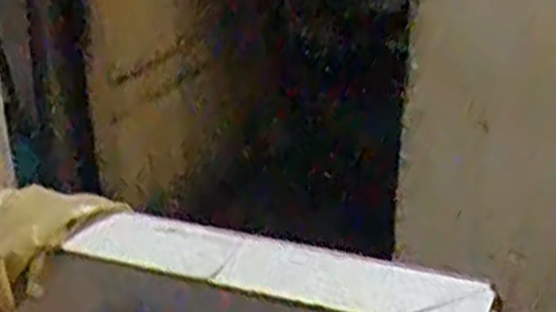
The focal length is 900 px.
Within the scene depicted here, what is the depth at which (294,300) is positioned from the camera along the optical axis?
3.191 ft

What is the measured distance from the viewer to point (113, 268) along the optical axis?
1.046 m

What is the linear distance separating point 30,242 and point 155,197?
0.249 metres

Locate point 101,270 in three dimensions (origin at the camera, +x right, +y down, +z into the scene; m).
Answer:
(-0.205, 0.134, 1.050)

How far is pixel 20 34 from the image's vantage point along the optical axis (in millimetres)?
1312

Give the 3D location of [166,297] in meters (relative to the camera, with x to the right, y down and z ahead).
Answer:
(-0.126, 0.161, 1.021)

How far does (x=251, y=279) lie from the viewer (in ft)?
3.239

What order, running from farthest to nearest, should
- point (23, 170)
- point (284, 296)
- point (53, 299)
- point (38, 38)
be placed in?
point (23, 170)
point (38, 38)
point (53, 299)
point (284, 296)

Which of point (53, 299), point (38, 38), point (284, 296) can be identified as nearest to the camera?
point (284, 296)

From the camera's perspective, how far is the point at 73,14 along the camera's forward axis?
1195 mm

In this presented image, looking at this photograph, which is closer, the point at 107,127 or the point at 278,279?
the point at 278,279

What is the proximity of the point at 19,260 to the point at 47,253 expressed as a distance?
0.124 ft

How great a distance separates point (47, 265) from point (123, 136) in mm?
277

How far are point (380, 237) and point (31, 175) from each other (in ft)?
2.035

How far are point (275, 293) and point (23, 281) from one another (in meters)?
0.314

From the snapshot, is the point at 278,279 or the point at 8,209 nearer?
the point at 278,279

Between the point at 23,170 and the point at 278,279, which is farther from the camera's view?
the point at 23,170

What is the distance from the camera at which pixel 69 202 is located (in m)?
1.098

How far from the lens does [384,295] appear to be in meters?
0.962

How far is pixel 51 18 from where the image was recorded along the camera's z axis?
122.7 centimetres

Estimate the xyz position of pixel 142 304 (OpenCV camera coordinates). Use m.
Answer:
(-0.156, 0.170, 1.032)

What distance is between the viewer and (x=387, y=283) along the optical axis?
3.189 feet

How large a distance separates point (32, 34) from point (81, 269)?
1.304ft
